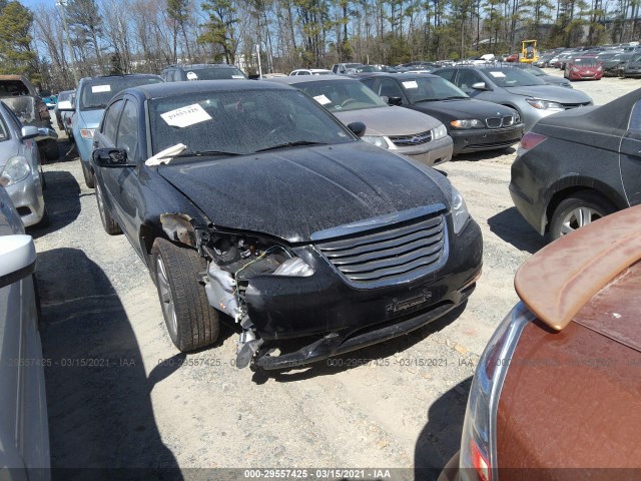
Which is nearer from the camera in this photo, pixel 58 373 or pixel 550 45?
pixel 58 373

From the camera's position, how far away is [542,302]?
1.37 meters

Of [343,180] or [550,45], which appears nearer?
[343,180]

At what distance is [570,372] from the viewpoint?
116 cm

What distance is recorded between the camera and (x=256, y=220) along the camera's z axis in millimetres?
2594

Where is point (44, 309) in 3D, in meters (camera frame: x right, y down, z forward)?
(-2.26, 0.56, 3.93)

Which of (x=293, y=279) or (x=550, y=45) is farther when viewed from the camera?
(x=550, y=45)

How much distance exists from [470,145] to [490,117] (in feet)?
1.92

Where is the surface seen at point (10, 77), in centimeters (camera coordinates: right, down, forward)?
(-763, -401, 1184)

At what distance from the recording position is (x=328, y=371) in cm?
290

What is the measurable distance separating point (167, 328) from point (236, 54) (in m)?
45.7

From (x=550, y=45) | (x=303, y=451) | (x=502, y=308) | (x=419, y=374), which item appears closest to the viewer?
(x=303, y=451)

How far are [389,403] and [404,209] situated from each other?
1.07 m

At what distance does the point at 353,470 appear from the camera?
221cm

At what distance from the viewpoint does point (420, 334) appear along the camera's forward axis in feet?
10.5

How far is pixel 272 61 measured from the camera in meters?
50.6

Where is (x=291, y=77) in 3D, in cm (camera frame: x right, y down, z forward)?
(-50, -286, 846)

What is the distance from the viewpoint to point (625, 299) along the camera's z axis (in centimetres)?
136

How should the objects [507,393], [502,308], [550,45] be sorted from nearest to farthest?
[507,393] → [502,308] → [550,45]

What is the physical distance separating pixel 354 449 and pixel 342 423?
186 mm

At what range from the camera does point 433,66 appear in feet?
104

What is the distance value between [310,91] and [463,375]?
6025 millimetres

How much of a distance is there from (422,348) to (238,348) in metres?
1.20
